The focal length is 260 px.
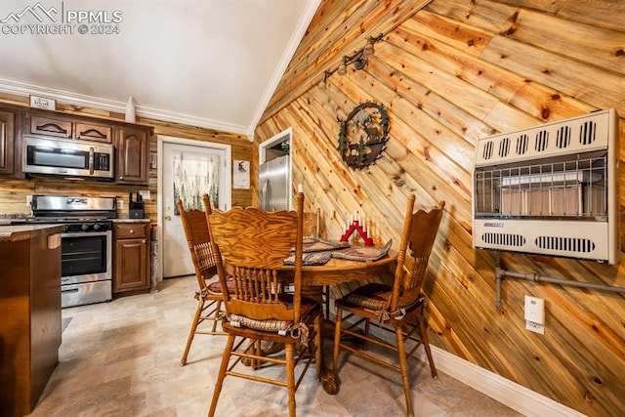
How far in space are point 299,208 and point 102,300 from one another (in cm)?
318

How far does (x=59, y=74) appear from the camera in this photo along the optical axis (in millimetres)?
3014

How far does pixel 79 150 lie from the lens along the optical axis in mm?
3039

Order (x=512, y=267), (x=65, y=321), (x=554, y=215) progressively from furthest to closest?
1. (x=65, y=321)
2. (x=512, y=267)
3. (x=554, y=215)

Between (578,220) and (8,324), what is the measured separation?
8.89ft

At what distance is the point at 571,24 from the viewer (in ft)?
4.00

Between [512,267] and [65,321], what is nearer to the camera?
[512,267]

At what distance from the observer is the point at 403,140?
1.96 meters

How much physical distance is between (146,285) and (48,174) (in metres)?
1.67

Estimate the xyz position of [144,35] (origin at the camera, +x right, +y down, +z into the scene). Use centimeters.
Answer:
(-185, -190, 282)

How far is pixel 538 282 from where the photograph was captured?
132 cm

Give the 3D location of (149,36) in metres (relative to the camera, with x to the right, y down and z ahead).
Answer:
(-1.80, -1.90, 2.84)

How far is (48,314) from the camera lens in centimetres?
158

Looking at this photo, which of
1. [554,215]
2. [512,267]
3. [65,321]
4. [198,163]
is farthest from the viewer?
[198,163]

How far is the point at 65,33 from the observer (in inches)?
105

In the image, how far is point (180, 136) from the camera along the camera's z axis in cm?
395

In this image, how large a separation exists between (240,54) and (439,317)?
360cm

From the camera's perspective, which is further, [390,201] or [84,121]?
[84,121]

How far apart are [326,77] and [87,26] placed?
2555 mm

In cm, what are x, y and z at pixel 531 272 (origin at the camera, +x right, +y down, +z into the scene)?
(114, 34, 133)

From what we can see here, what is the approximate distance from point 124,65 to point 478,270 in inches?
164

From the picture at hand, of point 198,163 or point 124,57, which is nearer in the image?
point 124,57

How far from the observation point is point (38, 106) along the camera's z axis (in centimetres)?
307
